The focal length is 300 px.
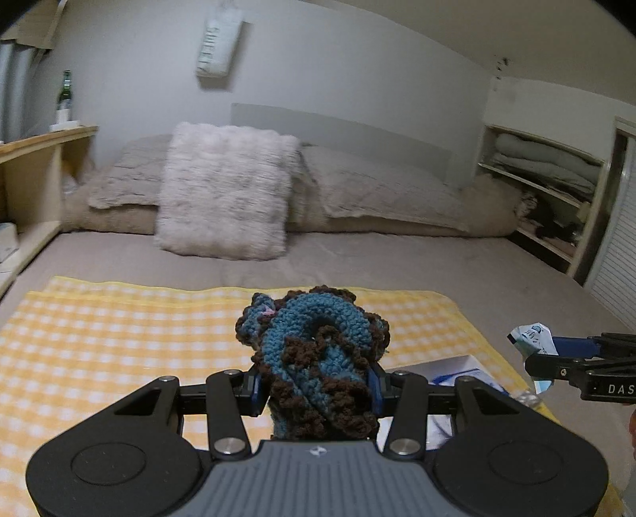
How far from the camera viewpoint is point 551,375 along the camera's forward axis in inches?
5.89

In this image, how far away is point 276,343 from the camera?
0.406ft

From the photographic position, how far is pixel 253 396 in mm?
101

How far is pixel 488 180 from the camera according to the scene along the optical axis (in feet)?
4.486

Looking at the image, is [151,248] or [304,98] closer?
[151,248]

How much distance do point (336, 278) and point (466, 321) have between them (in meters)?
0.340

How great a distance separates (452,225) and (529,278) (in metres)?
0.398

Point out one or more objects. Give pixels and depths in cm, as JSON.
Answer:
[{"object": "bed", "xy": [398, 259], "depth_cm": 90.8}, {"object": "yellow checked cloth", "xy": [119, 338], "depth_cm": 41.1}]

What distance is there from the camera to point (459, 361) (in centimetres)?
46.4

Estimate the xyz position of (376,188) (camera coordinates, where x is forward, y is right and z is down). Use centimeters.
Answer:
(101.0, 21.2, -36.4)

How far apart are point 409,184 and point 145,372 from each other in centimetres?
110.1

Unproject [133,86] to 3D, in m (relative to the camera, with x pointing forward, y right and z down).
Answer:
(0.767, -0.708, -0.781)

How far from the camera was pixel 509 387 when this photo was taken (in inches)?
18.31

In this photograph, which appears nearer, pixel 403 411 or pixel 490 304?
pixel 403 411

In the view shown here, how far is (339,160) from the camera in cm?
105.0

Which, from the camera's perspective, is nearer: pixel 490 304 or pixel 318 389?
pixel 318 389

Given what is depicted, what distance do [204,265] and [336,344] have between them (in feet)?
2.084

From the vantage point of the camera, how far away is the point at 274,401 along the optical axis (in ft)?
0.370
